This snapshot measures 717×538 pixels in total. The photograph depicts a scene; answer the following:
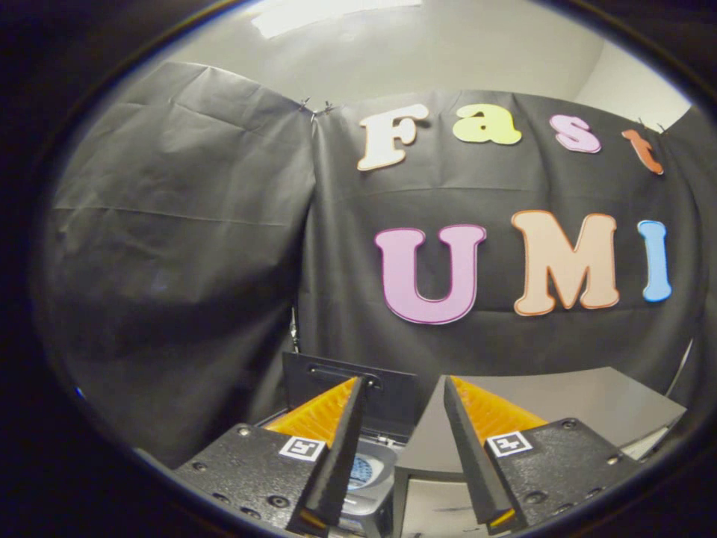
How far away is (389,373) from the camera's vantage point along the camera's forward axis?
44.3 centimetres

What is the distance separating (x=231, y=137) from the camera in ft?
1.996

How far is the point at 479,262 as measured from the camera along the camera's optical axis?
56.1 centimetres

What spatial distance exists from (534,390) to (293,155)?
1055mm

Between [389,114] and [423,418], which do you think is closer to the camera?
[423,418]

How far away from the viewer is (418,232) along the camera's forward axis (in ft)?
2.145

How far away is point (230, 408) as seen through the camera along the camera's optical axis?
50.3cm

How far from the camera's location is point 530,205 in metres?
0.506

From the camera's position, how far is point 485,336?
54.3 cm

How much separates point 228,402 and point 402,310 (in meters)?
0.595

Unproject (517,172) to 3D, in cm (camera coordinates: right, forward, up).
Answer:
(43.0, 53.3, 32.4)

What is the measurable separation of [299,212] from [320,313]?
37.5 centimetres

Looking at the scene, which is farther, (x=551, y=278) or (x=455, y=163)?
(x=455, y=163)

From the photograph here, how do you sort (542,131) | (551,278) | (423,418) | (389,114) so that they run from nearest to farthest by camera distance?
(423,418)
(551,278)
(542,131)
(389,114)

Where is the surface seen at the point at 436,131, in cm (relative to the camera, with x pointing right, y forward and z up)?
(23.4, 67.8, 54.0)

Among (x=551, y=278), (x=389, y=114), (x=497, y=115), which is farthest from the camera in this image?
(x=389, y=114)

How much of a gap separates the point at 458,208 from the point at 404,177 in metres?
0.212

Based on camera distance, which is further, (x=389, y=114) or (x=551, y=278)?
(x=389, y=114)

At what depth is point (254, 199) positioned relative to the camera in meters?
0.673

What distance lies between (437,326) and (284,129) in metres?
0.988

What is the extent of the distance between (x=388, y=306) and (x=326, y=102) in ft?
3.869

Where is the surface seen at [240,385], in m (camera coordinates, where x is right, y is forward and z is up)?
(-0.354, 0.558, -0.361)

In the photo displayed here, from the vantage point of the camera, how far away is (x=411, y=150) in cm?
70.3
